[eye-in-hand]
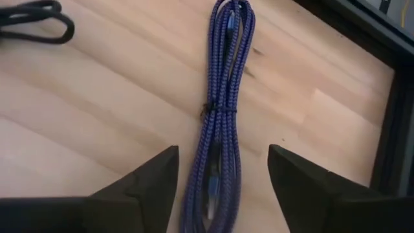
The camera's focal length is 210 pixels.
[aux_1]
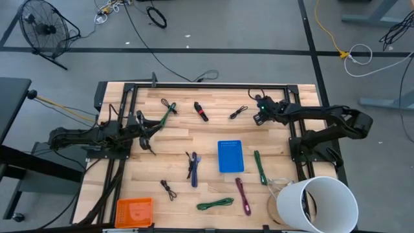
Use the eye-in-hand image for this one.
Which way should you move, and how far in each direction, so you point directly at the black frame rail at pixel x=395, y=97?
Right by 159 mm and up by 8 mm.
